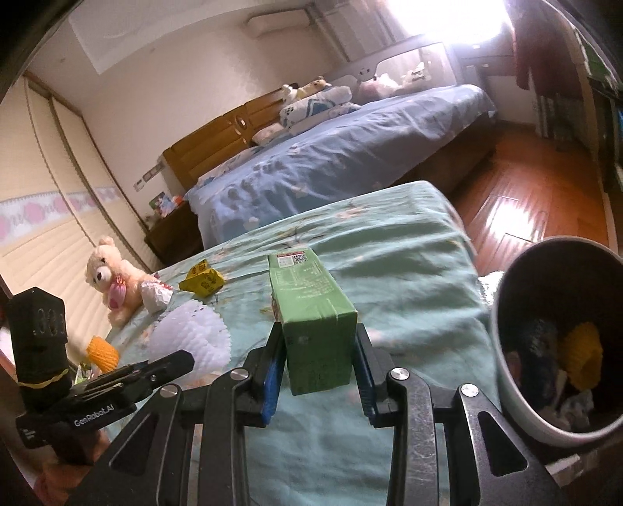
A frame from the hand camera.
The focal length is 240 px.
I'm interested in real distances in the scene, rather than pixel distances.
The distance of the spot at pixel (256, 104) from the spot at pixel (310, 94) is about ninety-eight centimetres.
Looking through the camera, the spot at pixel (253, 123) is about two hundred eighteen centimetres away.
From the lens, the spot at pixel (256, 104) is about two hundred thirteen centimetres away.
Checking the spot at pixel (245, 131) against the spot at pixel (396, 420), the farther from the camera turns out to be the spot at pixel (245, 131).
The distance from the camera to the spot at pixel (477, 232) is eighty-five centimetres.
